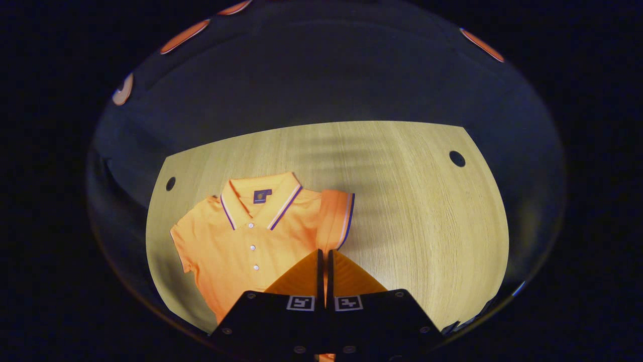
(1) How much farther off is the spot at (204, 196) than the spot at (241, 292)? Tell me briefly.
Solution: Close to 4 inches.
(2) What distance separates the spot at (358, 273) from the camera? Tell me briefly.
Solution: The camera is 4 inches from the spot at (358, 273).
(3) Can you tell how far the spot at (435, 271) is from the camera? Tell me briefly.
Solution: About 8 inches.
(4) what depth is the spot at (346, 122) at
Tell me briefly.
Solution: Roughly 15 inches.
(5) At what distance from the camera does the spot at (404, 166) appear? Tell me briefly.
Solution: Roughly 13 inches from the viewpoint.
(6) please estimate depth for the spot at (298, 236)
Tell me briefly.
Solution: 11 inches from the camera.
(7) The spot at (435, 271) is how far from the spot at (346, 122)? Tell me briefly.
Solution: I'd say 18 inches.
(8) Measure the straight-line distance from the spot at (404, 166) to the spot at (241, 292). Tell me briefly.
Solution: Roughly 18 inches.
